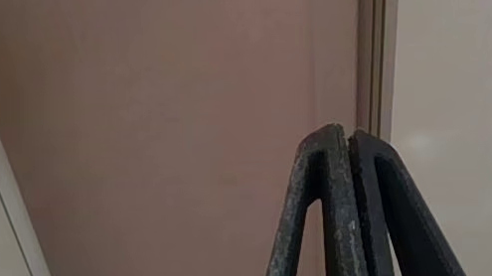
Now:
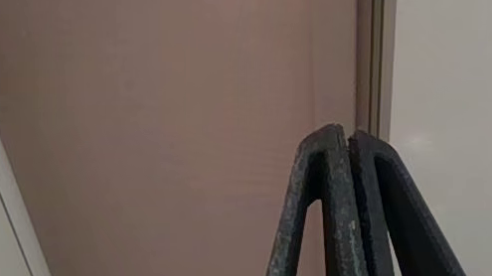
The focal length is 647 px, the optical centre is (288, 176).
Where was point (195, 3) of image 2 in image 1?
[193, 3]
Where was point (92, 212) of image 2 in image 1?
[91, 212]
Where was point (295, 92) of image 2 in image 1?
[294, 93]
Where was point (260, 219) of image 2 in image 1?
[259, 220]
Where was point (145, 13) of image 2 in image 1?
[144, 13]
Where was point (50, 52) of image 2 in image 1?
[48, 51]
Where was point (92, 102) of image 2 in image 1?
[91, 102]
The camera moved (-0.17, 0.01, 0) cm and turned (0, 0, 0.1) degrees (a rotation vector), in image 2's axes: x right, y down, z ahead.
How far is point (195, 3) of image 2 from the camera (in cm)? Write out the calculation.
Same point in image 1: (193, 3)
Lens distortion: small
Corrected for the turn = (193, 3) rotated by (0, 0, -0.1) degrees = (193, 3)
Disparity in x = 193 - 195 = -2 px, too small to triangulate
Estimated depth ≈ 51.3 cm
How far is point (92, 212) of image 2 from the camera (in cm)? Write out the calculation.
Same point in image 1: (91, 212)
Lens distortion: small
Corrected for the turn = (91, 212) rotated by (0, 0, -0.1) degrees = (91, 212)
Disparity in x = 91 - 92 = -1 px, too small to triangulate
Estimated depth ≈ 64.2 cm
